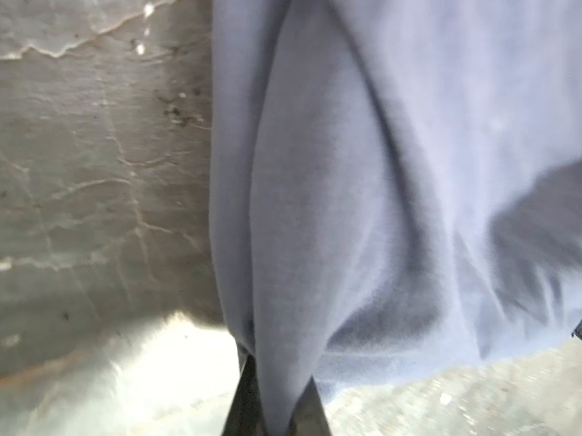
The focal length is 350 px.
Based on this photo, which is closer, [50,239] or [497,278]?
[50,239]

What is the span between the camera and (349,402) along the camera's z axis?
0.163m

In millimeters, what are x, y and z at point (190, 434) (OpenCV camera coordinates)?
(-34, 67, 123)

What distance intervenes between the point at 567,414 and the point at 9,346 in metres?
0.401

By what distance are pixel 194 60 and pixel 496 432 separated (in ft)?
0.937

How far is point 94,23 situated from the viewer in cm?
8.1

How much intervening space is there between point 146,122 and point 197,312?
5.7 cm

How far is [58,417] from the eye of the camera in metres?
0.099

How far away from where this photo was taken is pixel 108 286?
0.097 meters

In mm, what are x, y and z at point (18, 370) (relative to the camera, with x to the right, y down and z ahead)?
(-70, 36, 91)

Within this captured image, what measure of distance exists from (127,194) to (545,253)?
0.573 ft

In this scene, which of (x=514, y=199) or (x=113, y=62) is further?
(x=514, y=199)

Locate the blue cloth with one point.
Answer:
[427, 124]

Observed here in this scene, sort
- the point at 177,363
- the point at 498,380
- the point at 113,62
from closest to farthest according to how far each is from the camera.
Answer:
the point at 113,62 < the point at 177,363 < the point at 498,380

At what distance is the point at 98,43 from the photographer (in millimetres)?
82

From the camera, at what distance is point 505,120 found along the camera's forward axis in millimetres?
138

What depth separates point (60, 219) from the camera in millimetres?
87

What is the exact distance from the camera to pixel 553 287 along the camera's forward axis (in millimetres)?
170
